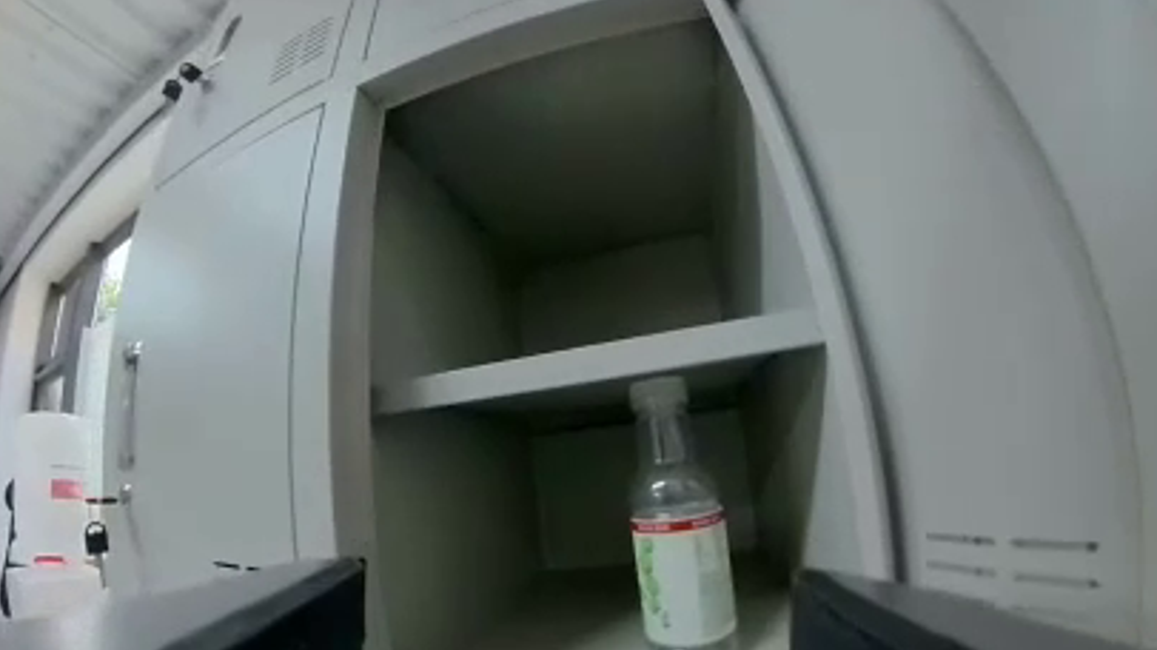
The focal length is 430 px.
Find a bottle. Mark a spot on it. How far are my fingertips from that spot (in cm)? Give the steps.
Where the fingertips would meet: pixel (541, 560), depth ~ 10.7 cm
Bottle: pixel (679, 520), depth ~ 25.4 cm
Ahead = object depth - fingertip depth = 25.4 - 10.7 = 14.7 cm
Right of the fingertips ~ 7.6 cm
Down from the fingertips ~ 4.8 cm
Straight-line distance = sqrt(ahead**2 + right**2 + down**2) = sqrt(14.7**2 + 7.6**2 + 4.8**2) = 17.2 cm
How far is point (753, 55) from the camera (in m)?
0.190
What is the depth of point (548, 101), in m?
0.314
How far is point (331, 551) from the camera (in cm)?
19.3
